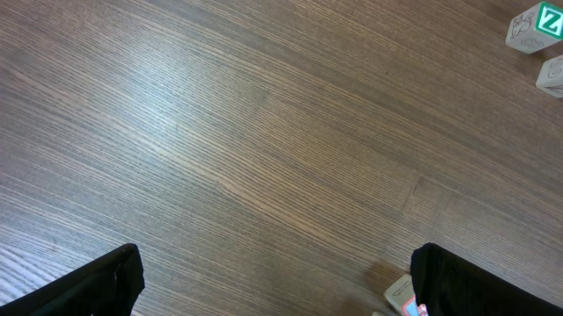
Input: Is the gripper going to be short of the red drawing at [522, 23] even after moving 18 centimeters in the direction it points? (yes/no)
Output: Yes.
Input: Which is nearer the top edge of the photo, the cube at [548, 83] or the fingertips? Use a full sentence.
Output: The cube at [548, 83] is closer to the top edge than the fingertips.
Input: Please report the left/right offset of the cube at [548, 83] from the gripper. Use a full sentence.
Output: The horizontal offset in the image from the tool tip to the cube at [548, 83] is 10.5 inches right.
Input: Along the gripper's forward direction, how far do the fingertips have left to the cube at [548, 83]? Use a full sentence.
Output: The cube at [548, 83] lies ahead of the gripper tips, along the gripper axis, by 8.5 inches.
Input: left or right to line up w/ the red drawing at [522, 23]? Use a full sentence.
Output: Horizontally, the red drawing at [522, 23] is offset from the gripper to the right.
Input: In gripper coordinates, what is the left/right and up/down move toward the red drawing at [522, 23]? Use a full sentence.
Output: The in-plane displacement from the gripper axis to the red drawing at [522, 23] amounts to 9.3 inches right and 2.8 inches up.
